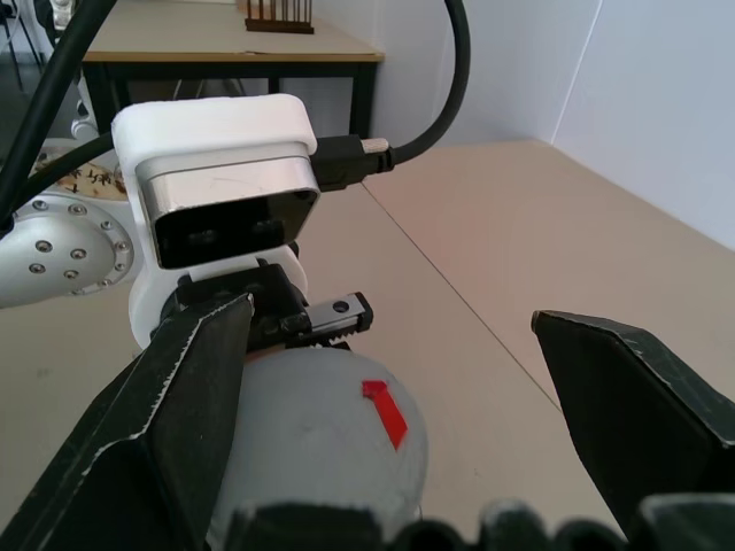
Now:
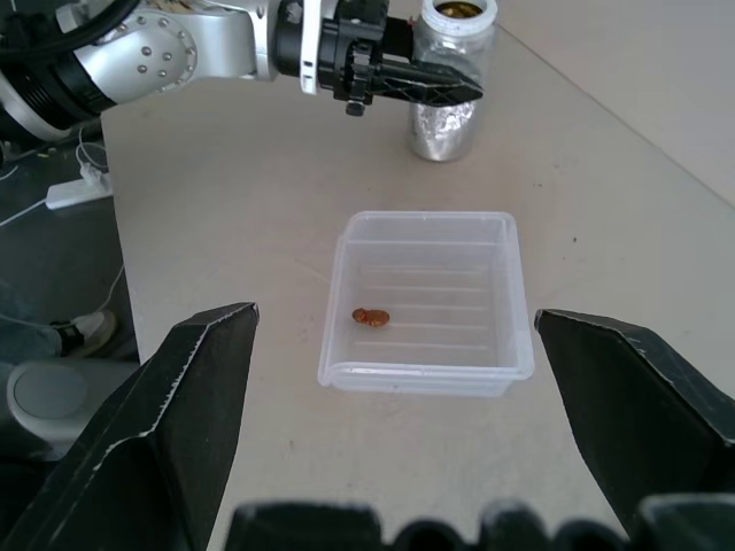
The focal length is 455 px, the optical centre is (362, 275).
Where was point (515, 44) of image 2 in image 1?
[482, 338]
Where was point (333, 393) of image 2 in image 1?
out of view
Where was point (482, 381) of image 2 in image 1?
out of view
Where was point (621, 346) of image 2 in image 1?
on the gripper
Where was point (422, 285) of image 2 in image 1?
out of view
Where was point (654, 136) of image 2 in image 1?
hidden
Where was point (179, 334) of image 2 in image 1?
on the gripper
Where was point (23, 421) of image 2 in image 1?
out of view
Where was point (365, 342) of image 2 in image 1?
out of view
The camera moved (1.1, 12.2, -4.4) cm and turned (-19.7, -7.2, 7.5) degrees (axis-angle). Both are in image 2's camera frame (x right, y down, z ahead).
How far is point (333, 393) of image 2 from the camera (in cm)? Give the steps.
In image 1: out of view, so can't triangulate
Depth ~ 25.6 cm
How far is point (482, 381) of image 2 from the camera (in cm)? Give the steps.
In image 1: out of view, so can't triangulate
Depth ~ 23.5 cm
